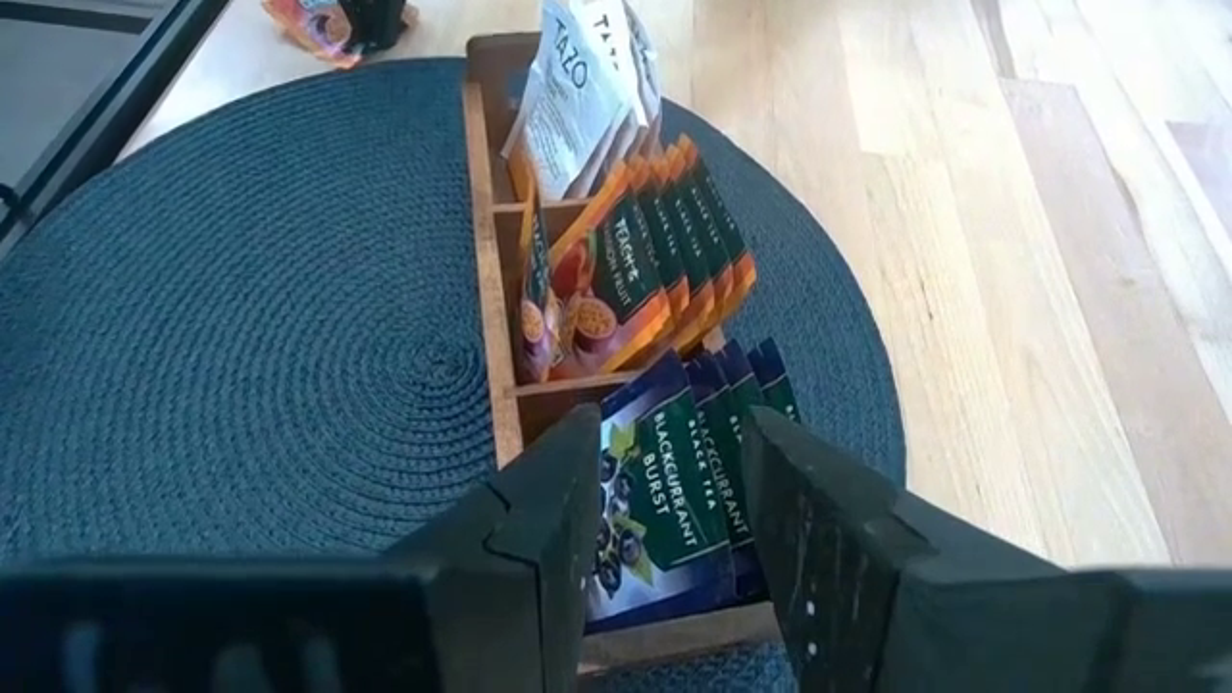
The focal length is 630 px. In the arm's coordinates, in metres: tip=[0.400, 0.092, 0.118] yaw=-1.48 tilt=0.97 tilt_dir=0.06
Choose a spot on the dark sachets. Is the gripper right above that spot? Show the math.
Dark sachets: pixel (676, 453)
Where the gripper would land: (646, 563)
Offset right in the image ≈ 0.007 m
Offset up in the image ≈ 0.026 m
Image right, in the arm's axes = (cos(yaw), sin(yaw)) = (cos(-1.48), sin(-1.48)) = (0.091, -0.996)
Image up, in the arm's axes = (-sin(yaw), cos(yaw)) = (0.996, 0.091)
Move = offset right × image right + offset up × image up = 0.007 × (0.091, -0.996) + 0.026 × (0.996, 0.091) = (0.027, -0.005) m
Target = tip + move = (0.400, 0.092) + (0.027, -0.005) = (0.427, 0.087) m
Distance to move = √(0.027² + (-0.005)²) = 0.027 m
Lined up (within 0.02 m)? 0.027 ≥ 0.02, so no
